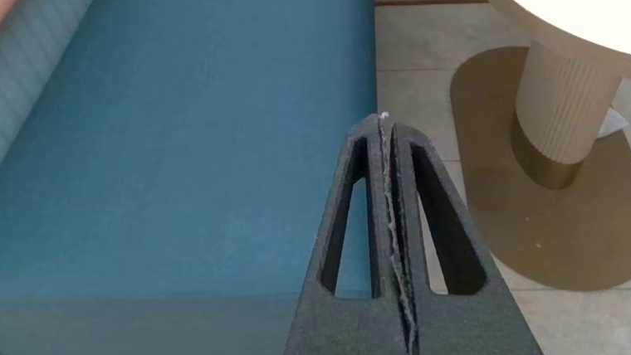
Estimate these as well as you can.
**Question:** Is point (481, 182) out past 2 m from the camera? Reply YES or NO.
**Answer:** NO.

**Question:** I want the depth gap: how far behind point (85, 254) is the blue bench seat at (198, 126) (m)?
**Answer:** Roughly 0.111 m.

**Question:** Point (149, 181) and point (585, 138): which of them is farther from the lens?
**Answer:** Point (585, 138).

**Question:** i need the depth for point (197, 7)
Measure in m.
**Answer:** Roughly 0.914 m.

**Question:** Out of point (400, 55) and point (597, 217), which one is the farther away?
**Answer:** Point (400, 55).

**Question:** Estimate how far the blue bench seat at (198, 126) lies from point (85, 254) in the physical scene. Measure in m.
**Answer:** Roughly 0.216 m.

